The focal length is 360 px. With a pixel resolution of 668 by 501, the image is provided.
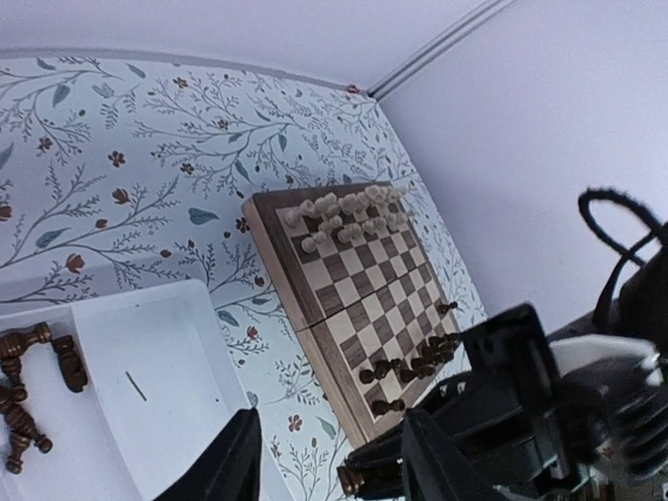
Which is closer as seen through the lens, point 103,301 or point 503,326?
point 503,326

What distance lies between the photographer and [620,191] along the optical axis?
0.535 metres

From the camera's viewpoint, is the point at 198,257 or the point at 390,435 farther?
the point at 198,257

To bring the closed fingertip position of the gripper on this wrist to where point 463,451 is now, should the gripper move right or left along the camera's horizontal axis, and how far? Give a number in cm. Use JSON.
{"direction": "right", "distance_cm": 5.6}

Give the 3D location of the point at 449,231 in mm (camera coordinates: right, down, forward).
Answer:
(268, -33, 776)

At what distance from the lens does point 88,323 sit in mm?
211

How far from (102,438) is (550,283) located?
0.786 metres

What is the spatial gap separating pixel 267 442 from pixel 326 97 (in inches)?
21.16

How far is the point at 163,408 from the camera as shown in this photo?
0.225m

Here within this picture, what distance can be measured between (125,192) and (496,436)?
1.042ft

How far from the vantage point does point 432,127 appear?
0.750 meters

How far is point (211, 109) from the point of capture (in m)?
0.386

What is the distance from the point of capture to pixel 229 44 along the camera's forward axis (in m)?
0.431

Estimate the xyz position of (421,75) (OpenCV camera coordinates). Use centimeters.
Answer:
(20.7, -38.9, 73.6)

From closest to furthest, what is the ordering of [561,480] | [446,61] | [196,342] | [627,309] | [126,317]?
1. [561,480]
2. [627,309]
3. [126,317]
4. [196,342]
5. [446,61]

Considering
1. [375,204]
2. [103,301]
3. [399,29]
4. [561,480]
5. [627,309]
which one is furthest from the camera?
[399,29]

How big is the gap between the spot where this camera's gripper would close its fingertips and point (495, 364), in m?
0.093

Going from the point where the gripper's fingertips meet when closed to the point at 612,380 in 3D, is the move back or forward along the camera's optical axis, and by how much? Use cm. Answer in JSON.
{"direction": "back", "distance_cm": 2.3}

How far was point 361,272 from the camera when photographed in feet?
1.363

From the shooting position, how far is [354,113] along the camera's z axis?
0.644m

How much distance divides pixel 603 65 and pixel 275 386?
0.786 m

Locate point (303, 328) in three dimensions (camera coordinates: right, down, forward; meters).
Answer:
(-0.027, 0.079, 0.335)

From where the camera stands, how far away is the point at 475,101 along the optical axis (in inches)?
26.72

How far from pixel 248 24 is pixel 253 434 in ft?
1.596

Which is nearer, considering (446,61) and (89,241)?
(89,241)

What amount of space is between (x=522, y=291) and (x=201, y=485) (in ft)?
2.568

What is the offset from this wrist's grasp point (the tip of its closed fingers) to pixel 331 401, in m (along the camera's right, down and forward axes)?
(0.000, 0.104, 0.240)
